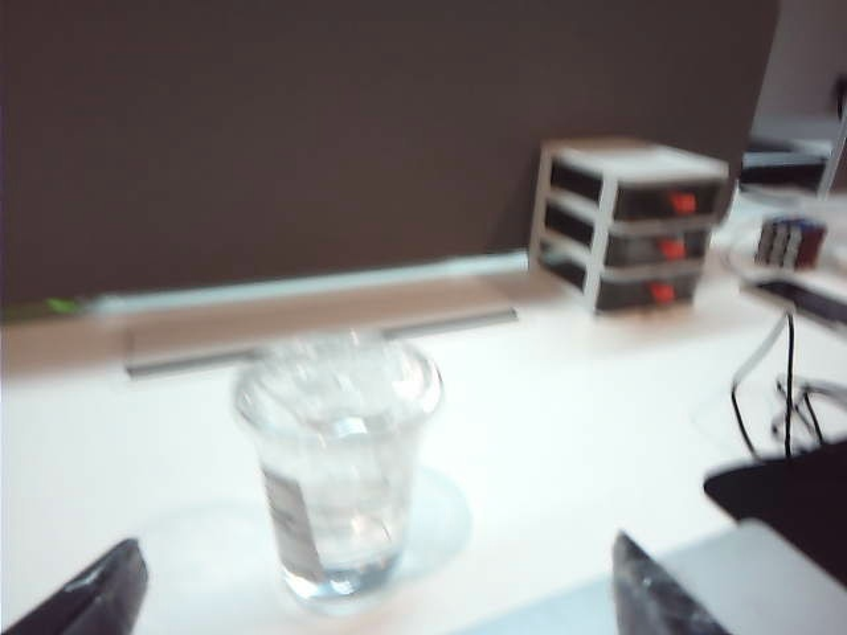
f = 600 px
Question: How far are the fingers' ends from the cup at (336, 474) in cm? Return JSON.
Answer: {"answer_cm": 16.3}

